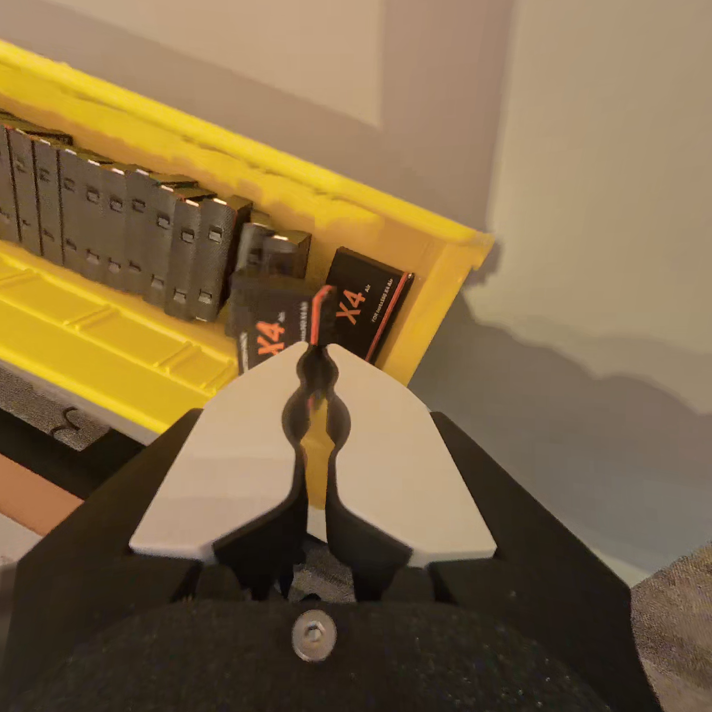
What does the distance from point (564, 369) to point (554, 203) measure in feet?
0.262

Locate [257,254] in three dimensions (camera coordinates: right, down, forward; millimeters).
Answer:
(-48, -47, 176)

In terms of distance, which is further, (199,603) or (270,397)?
(270,397)

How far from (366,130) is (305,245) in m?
0.056

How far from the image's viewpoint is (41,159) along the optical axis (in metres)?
0.165

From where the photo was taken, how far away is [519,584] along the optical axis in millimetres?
60

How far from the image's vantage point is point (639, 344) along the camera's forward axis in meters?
0.192

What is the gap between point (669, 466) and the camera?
21.2 cm

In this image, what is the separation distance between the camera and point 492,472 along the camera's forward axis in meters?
0.081

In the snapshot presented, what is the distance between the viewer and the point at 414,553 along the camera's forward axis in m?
0.063

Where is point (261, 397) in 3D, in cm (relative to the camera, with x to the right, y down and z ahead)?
(-2.6, 1.1, 9.6)

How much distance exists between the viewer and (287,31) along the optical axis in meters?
0.168

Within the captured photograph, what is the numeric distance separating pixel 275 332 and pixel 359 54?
123mm

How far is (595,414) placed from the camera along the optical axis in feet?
0.685

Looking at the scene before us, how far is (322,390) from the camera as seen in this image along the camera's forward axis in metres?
0.124

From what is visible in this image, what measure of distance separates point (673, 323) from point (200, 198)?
0.225 m

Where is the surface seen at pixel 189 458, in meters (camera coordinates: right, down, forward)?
(-0.036, 0.022, 0.076)

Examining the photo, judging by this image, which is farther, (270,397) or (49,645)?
(270,397)

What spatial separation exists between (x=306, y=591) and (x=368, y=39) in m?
1.404

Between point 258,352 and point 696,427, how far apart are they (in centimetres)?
21.6
